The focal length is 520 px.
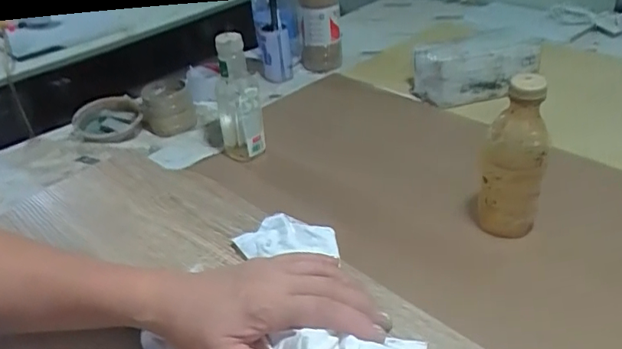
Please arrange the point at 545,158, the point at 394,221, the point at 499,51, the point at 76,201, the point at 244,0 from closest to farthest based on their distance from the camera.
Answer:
the point at 76,201 < the point at 545,158 < the point at 394,221 < the point at 499,51 < the point at 244,0

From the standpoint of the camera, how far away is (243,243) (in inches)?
18.10

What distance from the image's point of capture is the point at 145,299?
1.186 feet

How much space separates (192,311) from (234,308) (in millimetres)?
28

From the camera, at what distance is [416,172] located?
2.441ft

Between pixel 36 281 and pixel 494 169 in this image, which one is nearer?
pixel 36 281

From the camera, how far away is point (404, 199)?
77.7cm

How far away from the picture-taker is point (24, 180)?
2.995 feet

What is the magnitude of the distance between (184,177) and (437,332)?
0.33 metres

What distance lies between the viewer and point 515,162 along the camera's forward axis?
60.4 cm

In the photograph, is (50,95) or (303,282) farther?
(50,95)

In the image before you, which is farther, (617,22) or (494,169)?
(617,22)

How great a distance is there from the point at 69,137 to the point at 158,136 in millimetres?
176

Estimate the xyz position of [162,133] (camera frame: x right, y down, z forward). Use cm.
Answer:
(-28.3, -7.8, 100.0)

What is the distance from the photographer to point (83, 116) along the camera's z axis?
3.405 ft

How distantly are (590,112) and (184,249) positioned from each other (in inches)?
34.46

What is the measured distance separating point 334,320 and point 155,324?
0.404 feet

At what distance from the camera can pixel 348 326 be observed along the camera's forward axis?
1.148ft

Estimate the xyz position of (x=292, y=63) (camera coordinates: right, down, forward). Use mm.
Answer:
(-41, -255, 1206)

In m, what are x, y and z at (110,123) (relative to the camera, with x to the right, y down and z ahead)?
(-0.392, -0.100, 1.023)

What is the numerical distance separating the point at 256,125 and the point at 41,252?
50.0 centimetres

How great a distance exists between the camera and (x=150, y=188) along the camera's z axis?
1.840 ft

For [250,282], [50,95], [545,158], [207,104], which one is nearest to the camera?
[250,282]
